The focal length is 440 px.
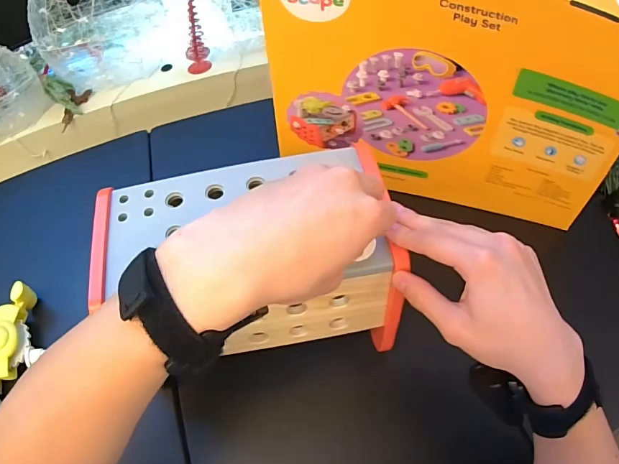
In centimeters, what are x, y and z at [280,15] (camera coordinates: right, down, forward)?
(-2.5, -20.8, 38.6)

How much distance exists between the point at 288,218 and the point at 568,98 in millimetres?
325

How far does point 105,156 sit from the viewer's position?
62.3 cm

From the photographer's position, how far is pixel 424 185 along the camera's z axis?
53.4cm

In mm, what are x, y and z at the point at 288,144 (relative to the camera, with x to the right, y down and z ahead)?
(-25, -106, 529)

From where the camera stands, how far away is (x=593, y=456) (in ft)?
0.842

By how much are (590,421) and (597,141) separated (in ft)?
0.961

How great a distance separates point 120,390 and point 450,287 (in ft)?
0.735

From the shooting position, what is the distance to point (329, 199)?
239 millimetres

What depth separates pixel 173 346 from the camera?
0.210 metres

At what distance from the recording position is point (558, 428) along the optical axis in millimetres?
264

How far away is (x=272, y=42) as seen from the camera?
1.348ft

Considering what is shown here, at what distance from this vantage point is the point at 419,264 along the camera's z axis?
0.320m

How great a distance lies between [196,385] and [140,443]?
8.8 cm

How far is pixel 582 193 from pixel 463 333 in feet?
1.039

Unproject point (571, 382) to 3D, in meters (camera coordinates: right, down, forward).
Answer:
(0.185, 0.100, 0.256)

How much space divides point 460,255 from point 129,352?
21.3 centimetres

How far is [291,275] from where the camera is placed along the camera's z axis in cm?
22.7
